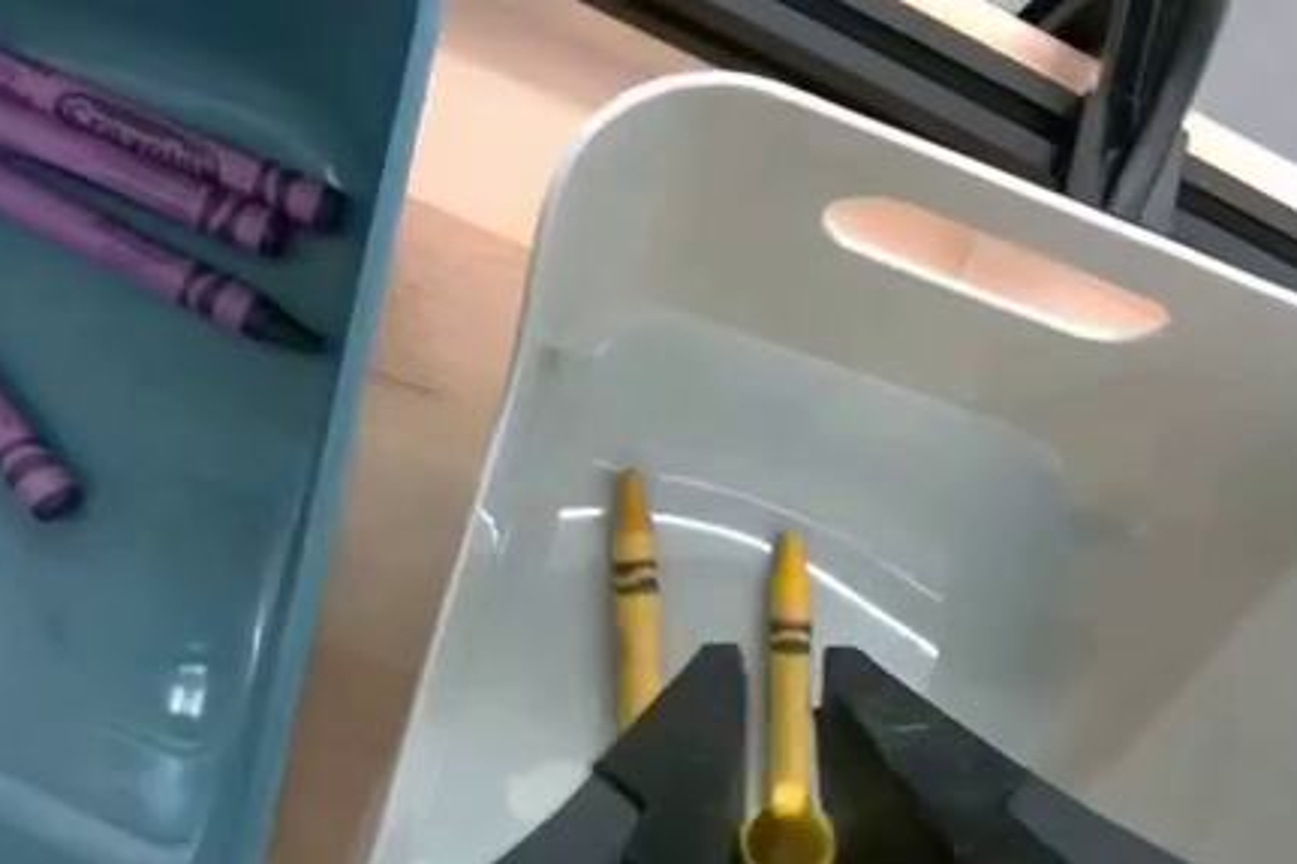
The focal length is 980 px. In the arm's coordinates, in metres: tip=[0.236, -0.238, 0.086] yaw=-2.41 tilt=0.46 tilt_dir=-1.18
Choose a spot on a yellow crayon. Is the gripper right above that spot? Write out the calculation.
Yellow crayon: pixel (636, 555)
Where the gripper would land: (691, 662)
Offset right in the picture ≈ -0.012 m
Offset up in the picture ≈ 0.021 m
Picture right, in the arm's axes = (cos(yaw), sin(yaw)) = (cos(-2.41), sin(-2.41)) = (-0.744, -0.668)
Picture up, in the arm's axes = (-sin(yaw), cos(yaw)) = (0.668, -0.744)
Move = offset right × picture right + offset up × picture up = -0.012 × (-0.744, -0.668) + 0.021 × (0.668, -0.744) = (0.023, -0.008) m
New position = tip + move = (0.236, -0.238) + (0.023, -0.008) = (0.259, -0.246) m
Distance to move = √(0.023² + (-0.008)²) = 0.024 m
Lined up (within 0.02 m)? 0.024 ≥ 0.02, so no
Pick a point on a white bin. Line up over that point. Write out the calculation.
White bin: pixel (1117, 513)
Where the gripper would land: (691, 662)
Offset right in the picture ≈ 0.086 m
Offset up in the picture ≈ 0.030 m
Picture right, in the arm's axes = (cos(yaw), sin(yaw)) = (cos(-2.41), sin(-2.41)) = (-0.744, -0.668)
Picture up, in the arm's axes = (-sin(yaw), cos(yaw)) = (0.668, -0.744)
Move = offset right × picture right + offset up × picture up = 0.086 × (-0.744, -0.668) + 0.030 × (0.668, -0.744) = (-0.044, -0.080) m
New position = tip + move = (0.236, -0.238) + (-0.044, -0.080) = (0.192, -0.318) m
Distance to move = √((-0.044)² + (-0.080)²) = 0.091 m
Already lined up (within 0.02 m)? 0.091 ≥ 0.02, so no
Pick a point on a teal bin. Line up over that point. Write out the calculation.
Teal bin: pixel (28, 675)
Where the gripper would land: (691, 662)
Offset right in the picture ≈ -0.118 m
Offset up in the picture ≈ -0.001 m
Picture right, in the arm's axes = (cos(yaw), sin(yaw)) = (cos(-2.41), sin(-2.41)) = (-0.744, -0.668)
Picture up, in the arm's axes = (-sin(yaw), cos(yaw)) = (0.668, -0.744)
Move = offset right × picture right + offset up × picture up = -0.118 × (-0.744, -0.668) + (-0.001) × (0.668, -0.744) = (0.087, 0.080) m
New position = tip + move = (0.236, -0.238) + (0.087, 0.080) = (0.323, -0.158) m
Distance to move = √(0.087² + 0.080²) = 0.118 m
Already lined up (within 0.02 m)? 0.118 ≥ 0.02, so no
